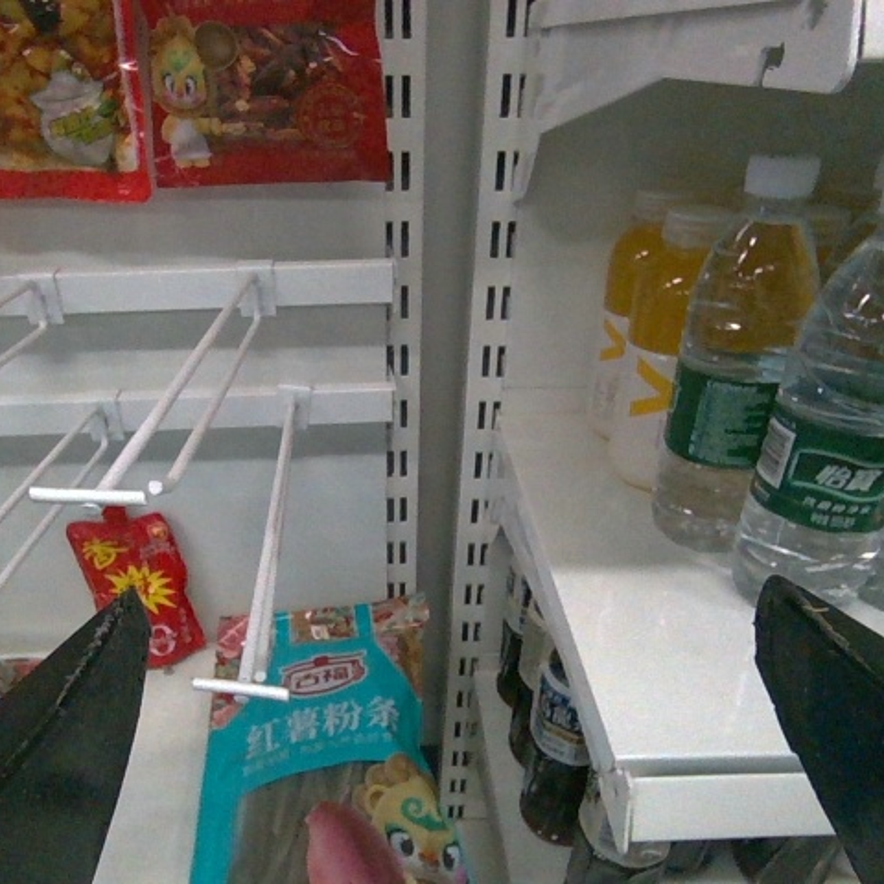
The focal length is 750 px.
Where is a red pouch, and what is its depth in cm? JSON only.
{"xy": [267, 93], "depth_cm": 43.0}
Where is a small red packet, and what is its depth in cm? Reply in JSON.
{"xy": [120, 551], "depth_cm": 63.9}
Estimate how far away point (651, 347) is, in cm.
45.6
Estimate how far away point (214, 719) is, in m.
0.616
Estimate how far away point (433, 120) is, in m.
0.511
